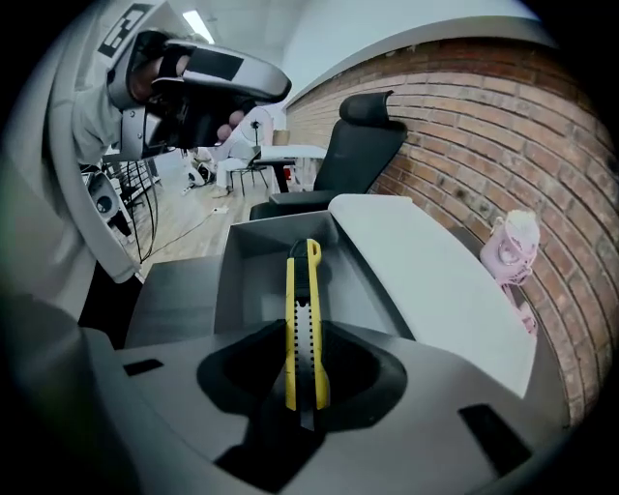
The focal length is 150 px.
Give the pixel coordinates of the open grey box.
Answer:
[250,280]

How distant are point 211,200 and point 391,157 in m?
2.28

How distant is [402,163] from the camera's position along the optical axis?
54.5cm

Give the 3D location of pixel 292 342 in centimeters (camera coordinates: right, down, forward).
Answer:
(-1.1, 7.1, 9.8)

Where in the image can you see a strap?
[511, 253]

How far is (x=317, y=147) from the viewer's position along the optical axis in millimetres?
1337

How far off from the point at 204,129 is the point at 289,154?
89.5 centimetres

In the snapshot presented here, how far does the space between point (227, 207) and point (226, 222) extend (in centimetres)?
38.4

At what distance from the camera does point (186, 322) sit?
0.16 meters

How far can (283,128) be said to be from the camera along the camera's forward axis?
2874 millimetres

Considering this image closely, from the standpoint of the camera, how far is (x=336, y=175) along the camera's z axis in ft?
2.41

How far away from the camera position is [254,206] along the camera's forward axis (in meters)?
0.89

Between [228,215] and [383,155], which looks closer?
[383,155]

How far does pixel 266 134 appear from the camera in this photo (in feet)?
3.48

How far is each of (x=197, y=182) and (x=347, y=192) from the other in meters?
2.83

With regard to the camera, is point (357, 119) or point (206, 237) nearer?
point (357, 119)

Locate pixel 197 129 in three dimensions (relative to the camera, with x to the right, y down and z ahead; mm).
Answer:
(-105, -115, 97)

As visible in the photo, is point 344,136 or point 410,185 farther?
point 344,136

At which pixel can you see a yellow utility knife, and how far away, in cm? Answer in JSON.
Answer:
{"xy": [301, 308], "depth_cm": 11.1}

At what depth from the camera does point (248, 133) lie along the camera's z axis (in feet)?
8.04
